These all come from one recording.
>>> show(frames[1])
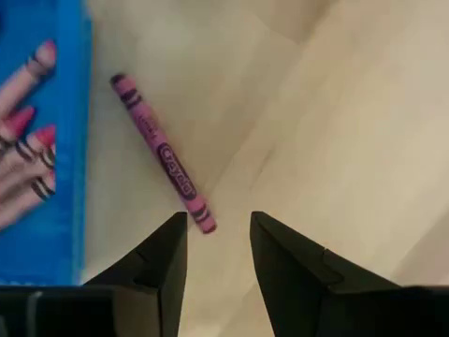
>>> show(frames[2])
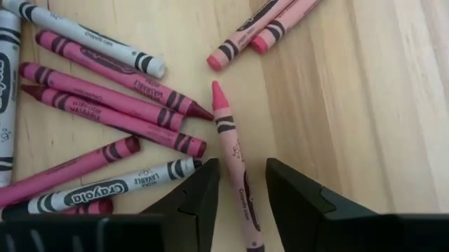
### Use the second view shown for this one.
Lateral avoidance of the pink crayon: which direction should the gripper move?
Right

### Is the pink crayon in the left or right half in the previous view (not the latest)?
Left

